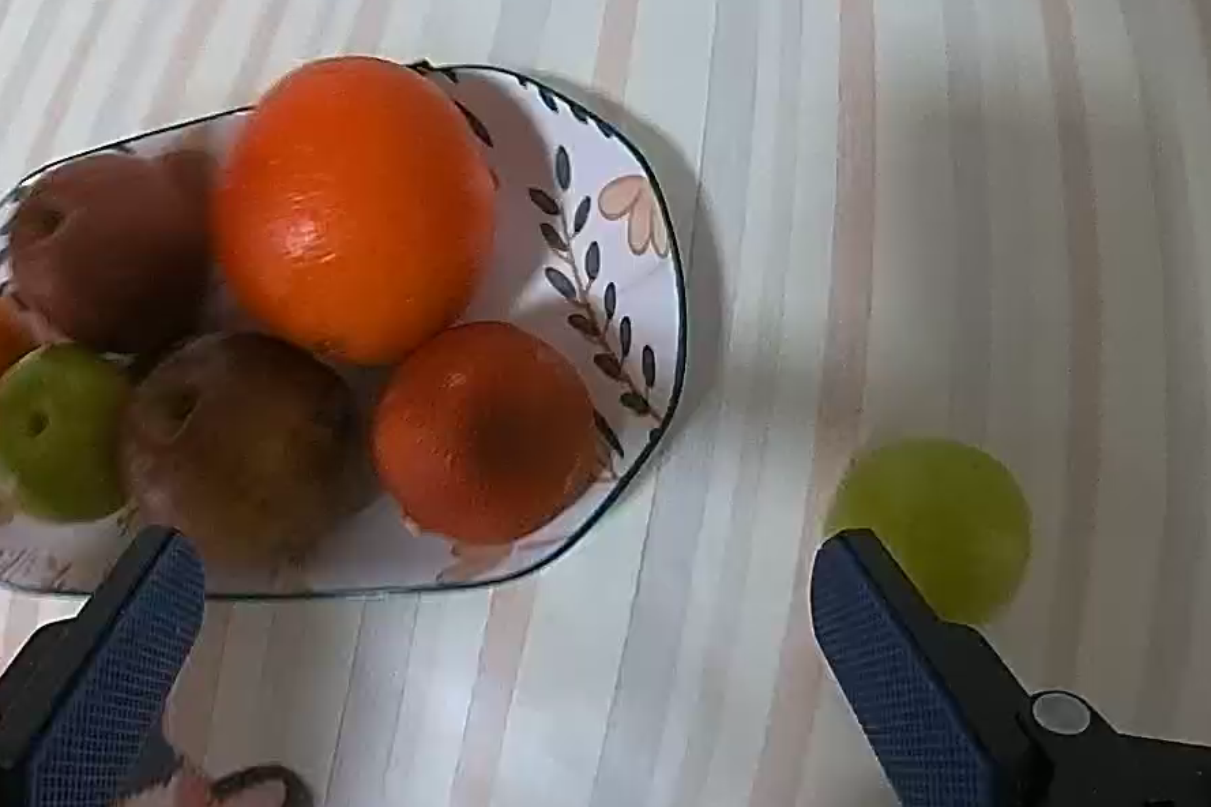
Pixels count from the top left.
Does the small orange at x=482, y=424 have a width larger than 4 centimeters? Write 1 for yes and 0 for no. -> 1
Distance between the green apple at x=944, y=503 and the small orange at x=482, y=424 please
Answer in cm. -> A straight line from the green apple at x=944, y=503 to the small orange at x=482, y=424 would be 10.8 centimeters long.
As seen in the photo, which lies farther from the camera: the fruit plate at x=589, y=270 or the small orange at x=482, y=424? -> Depth comparison of the fruit plate at x=589, y=270 and the small orange at x=482, y=424: the farther is the fruit plate.
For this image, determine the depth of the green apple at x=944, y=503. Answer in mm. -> The green apple at x=944, y=503 appears at a camera distance of 169 millimeters.
